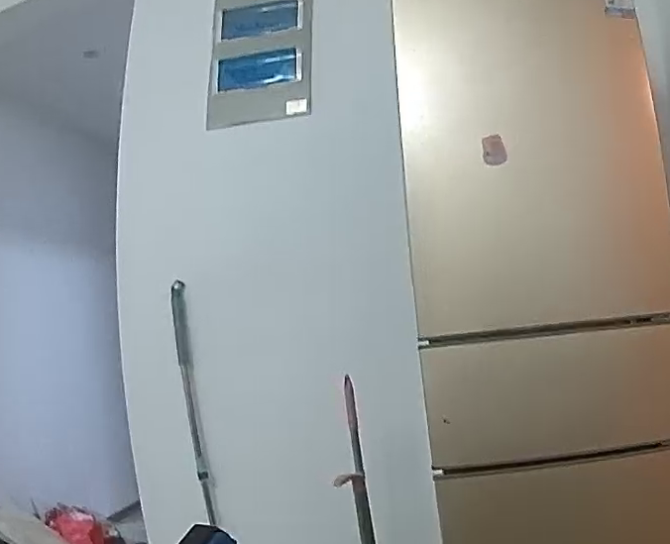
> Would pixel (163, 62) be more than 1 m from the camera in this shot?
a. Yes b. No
a. Yes
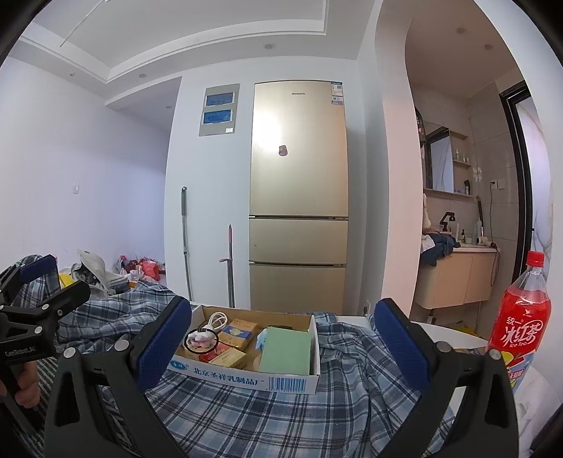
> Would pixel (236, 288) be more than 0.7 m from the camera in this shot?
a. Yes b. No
a. Yes
